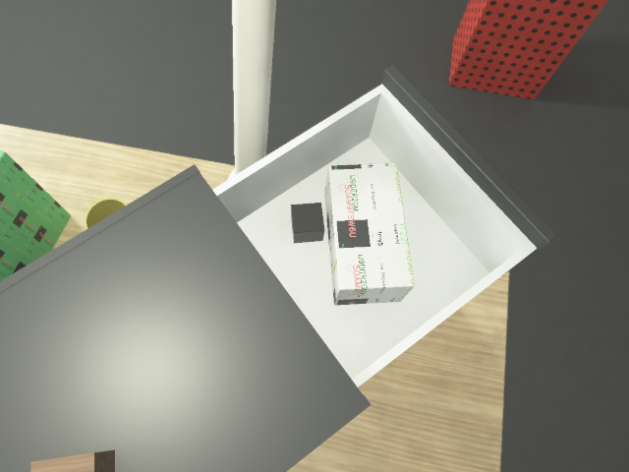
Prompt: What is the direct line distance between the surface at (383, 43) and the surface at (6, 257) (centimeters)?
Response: 174.9 centimeters

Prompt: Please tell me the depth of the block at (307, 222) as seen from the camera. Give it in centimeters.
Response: 53.1 centimeters

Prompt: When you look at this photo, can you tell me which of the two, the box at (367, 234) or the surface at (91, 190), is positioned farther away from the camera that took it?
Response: the surface at (91, 190)

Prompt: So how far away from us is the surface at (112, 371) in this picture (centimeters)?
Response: 38.7 centimeters

